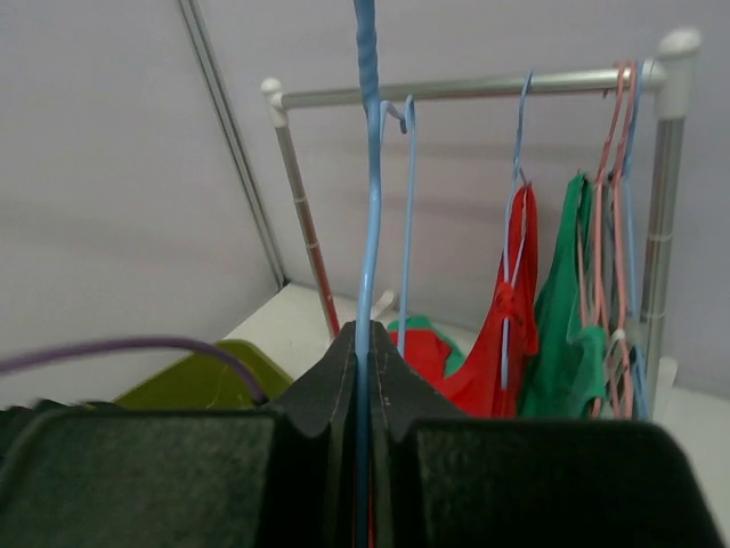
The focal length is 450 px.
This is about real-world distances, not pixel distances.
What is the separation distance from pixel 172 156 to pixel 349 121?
0.375 meters

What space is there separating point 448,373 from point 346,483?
28.52 inches

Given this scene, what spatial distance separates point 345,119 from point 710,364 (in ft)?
2.355

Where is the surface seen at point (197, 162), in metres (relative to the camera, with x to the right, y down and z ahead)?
(-0.359, -0.250, 0.945)

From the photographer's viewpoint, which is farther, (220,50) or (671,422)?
(220,50)

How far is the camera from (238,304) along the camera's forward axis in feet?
3.643

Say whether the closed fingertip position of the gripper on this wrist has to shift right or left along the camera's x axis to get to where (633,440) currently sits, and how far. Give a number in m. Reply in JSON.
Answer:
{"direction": "right", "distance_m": 0.021}

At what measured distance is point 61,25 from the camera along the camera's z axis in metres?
0.697

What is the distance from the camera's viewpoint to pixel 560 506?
1.17 inches

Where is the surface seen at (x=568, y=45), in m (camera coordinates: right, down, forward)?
(0.254, -0.295, 0.554)

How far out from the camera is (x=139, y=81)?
2.670ft

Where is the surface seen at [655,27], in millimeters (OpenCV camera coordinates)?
(328, -285, 500)

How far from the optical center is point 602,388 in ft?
1.123

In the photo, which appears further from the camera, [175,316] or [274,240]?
[274,240]

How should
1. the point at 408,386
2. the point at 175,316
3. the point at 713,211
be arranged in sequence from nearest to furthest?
the point at 408,386 < the point at 713,211 < the point at 175,316

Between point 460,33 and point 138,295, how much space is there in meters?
0.752

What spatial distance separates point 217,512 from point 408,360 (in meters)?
0.788

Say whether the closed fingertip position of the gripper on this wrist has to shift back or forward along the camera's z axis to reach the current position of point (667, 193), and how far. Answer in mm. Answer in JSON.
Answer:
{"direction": "forward", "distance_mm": 256}

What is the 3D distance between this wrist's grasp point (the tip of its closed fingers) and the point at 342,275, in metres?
0.914

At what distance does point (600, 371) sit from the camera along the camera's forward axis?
0.350 meters

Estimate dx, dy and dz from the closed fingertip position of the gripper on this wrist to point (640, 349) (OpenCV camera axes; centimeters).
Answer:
(21.9, 3.8, 20.1)

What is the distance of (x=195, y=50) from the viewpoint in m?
0.890

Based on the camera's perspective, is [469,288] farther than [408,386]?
Yes

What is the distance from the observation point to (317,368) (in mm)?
102

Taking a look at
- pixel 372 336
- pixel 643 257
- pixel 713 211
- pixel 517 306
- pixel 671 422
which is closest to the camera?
pixel 372 336

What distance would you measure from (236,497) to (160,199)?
0.972 meters

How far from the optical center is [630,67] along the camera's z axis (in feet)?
1.223
